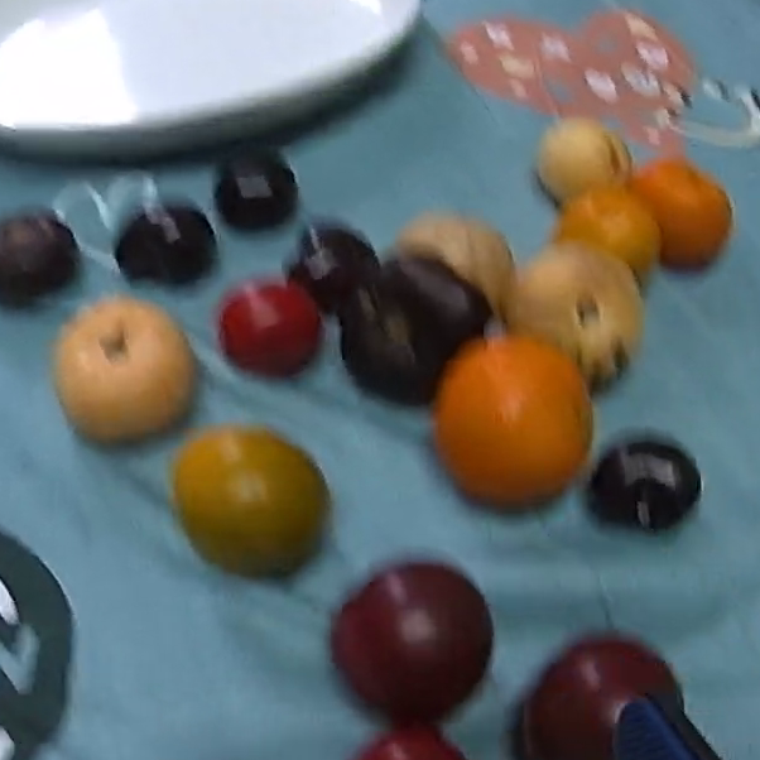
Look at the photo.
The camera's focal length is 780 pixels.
1. Is the width of the red cherry tomato at pixel (270, 325) above 0.5 inches? Format: JSON
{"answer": true}
2. From where this photo was taken, how far away is the red cherry tomato at pixel (270, 325)? (in inches) Format: JSON
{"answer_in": 9.2}
